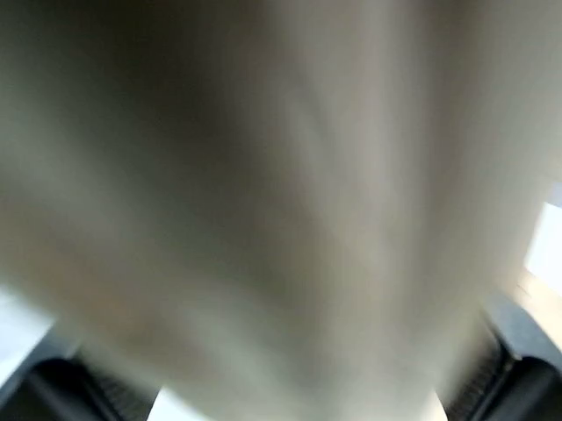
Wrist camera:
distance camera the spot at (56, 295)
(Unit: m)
0.104 m

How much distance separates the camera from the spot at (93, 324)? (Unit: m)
0.103 m

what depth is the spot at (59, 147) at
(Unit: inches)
4.1 in

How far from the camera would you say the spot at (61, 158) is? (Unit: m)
0.105 m

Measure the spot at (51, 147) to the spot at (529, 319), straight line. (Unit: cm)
16.6 cm

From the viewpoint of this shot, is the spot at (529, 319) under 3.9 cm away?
No

